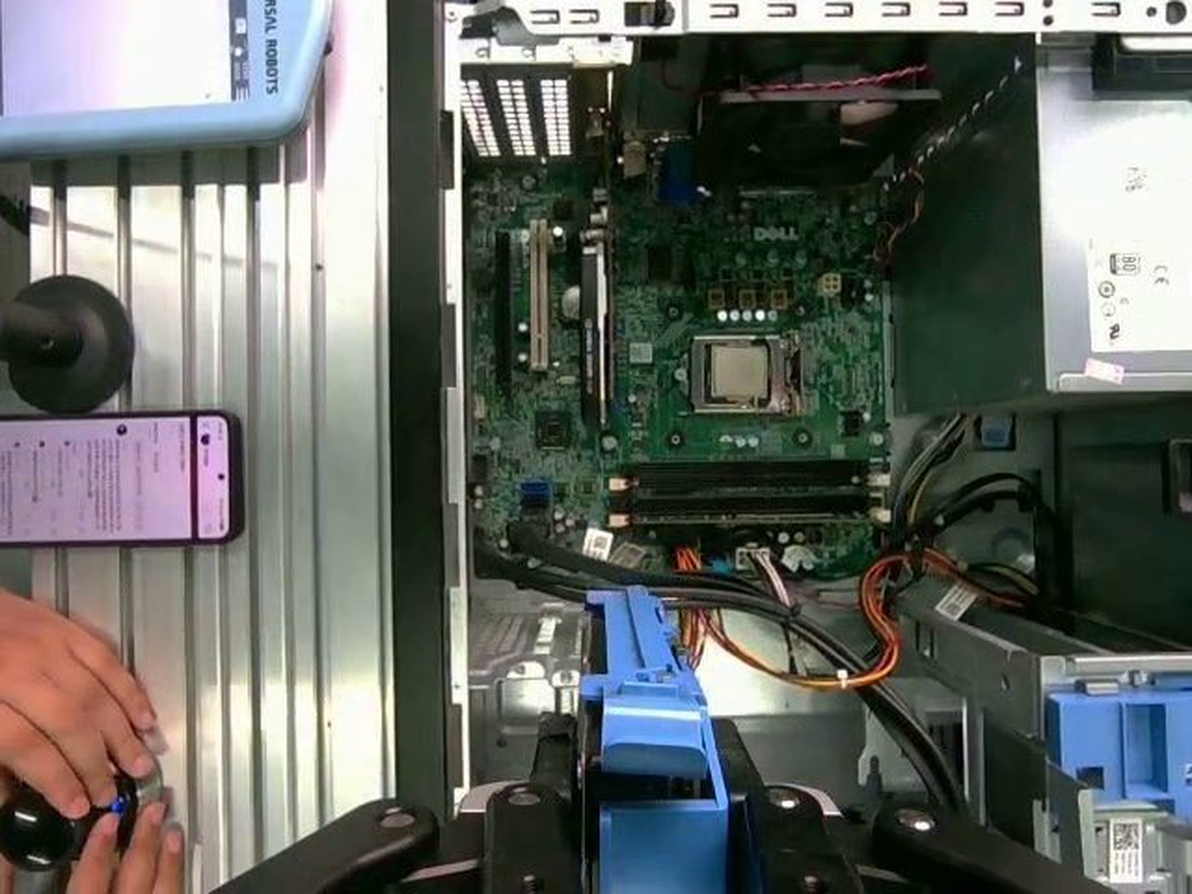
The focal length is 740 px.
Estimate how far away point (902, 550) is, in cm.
40.3
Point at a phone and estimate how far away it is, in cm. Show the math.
Position in the image: (105, 479)
Opposite edges: (120, 413), (122, 543)
Span in pixels = √((122 − 120)² + (543 − 413)²) = 130 px
Actual span ≈ 7.7 cm
Distance = focal length × actual span / span in pixels = 740 × 7.7 / 130 = 43.8 cm
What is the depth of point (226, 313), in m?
0.447
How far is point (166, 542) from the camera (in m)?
0.432
